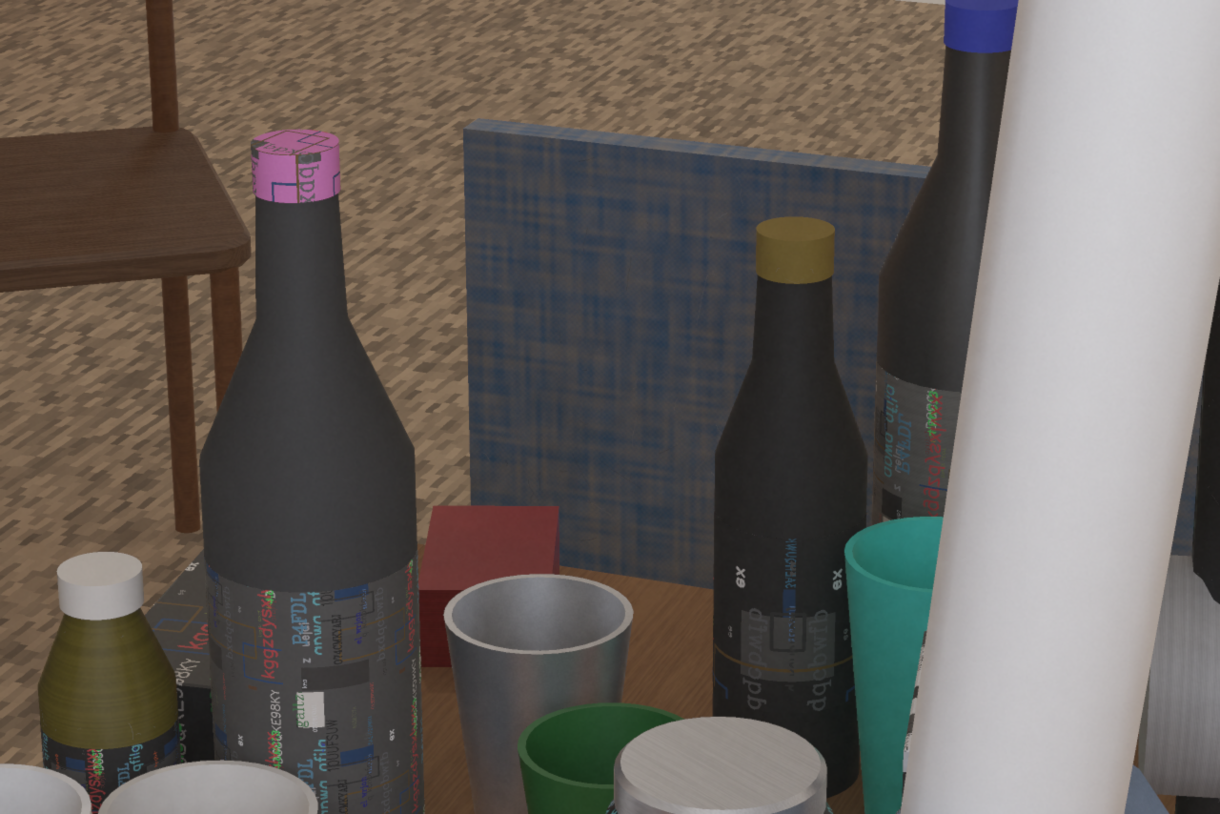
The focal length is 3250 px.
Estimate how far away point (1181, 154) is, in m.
0.816
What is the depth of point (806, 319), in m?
1.238
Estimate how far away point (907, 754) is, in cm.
102.1
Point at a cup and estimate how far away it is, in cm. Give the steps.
Pixel: (529, 678)
Opposite edges: (457, 704), (623, 678)
Apparent span = √((623 − 457)² + (704 − 678)²) = 168 px
Real span ≈ 6.4 cm
Distance = focal length × real span / apparent span = 3250 × 6.4 / 168 = 123.8 cm
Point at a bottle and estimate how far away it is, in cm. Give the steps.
Pixel: (312, 518)
Opposite edges: (200, 476), (415, 470)
Apparent span = √((415 − 200)² + (476 − 470)²) = 215 px
Real span ≈ 7.5 cm
Distance = focal length × real span / apparent span = 3250 × 7.5 / 215 = 113.4 cm
